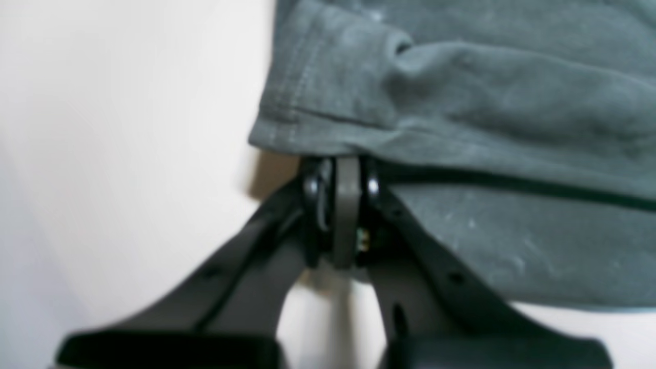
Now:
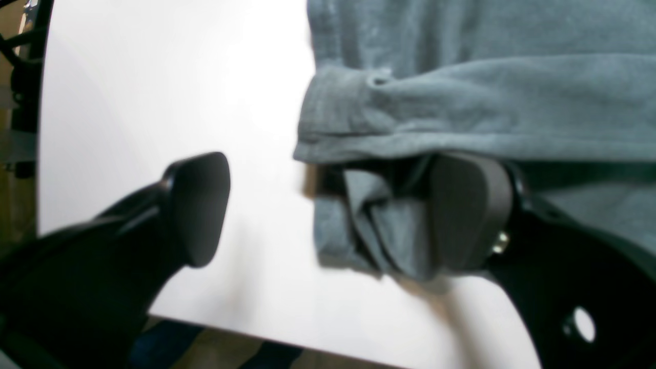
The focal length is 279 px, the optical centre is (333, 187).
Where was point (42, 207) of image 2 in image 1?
out of view
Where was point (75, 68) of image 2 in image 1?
out of view
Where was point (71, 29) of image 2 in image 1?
out of view
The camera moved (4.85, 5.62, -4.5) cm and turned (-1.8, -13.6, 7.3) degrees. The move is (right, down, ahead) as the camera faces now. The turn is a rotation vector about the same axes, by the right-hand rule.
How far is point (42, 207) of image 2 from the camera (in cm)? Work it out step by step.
Match in image 1: out of view, so can't triangulate
Estimated depth ~ 21.1 cm
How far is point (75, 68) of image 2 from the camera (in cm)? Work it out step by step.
Match in image 1: out of view, so can't triangulate
Estimated depth ~ 19.9 cm
